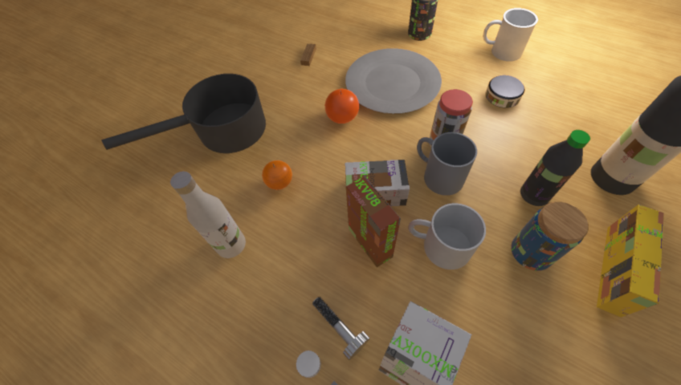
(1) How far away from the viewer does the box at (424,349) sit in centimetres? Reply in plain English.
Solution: It's 40.4 centimetres away.
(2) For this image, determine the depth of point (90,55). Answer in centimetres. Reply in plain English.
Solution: The camera is 106.4 centimetres from point (90,55).
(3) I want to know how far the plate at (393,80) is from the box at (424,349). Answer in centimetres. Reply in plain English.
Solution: Estimated: 71.1 centimetres.
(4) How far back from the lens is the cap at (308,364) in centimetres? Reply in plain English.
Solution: Roughly 56.9 centimetres.
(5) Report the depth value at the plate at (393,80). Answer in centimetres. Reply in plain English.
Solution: Close to 93.2 centimetres.
